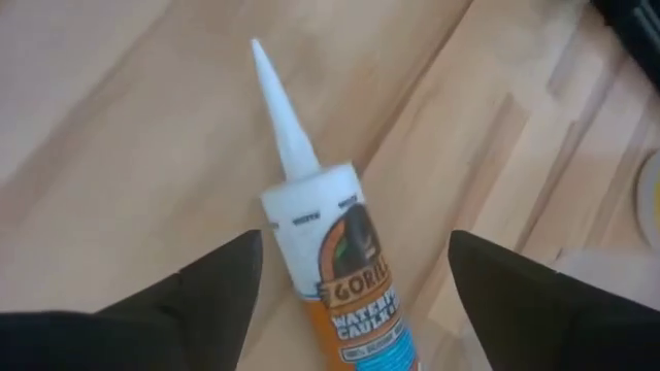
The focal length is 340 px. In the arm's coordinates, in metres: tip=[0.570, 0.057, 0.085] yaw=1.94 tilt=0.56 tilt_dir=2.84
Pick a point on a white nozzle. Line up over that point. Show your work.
White nozzle: at (293, 142)
Spot straight below the gripper: (317, 235)
Offset right in the image ≈ -0.008 m
Offset up in the image ≈ 0.044 m
Image right, in the arm's axes = (cos(yaw), sin(yaw)) = (cos(1.94), sin(1.94)) = (-0.361, 0.933)
Image up, in the arm's axes = (-sin(yaw), cos(yaw)) = (-0.933, -0.361)
Move = offset right × image right + offset up × image up = -0.008 × (-0.361, 0.933) + 0.044 × (-0.933, -0.361) = (-0.038, -0.023) m
New position = tip + move = (0.570, 0.057) + (-0.038, -0.023) = (0.532, 0.034) m
Length of the move = √((-0.038)² + (-0.023)²) = 0.044 m
Already lined up (within 0.02 m)? 0.044 ≥ 0.02, so no
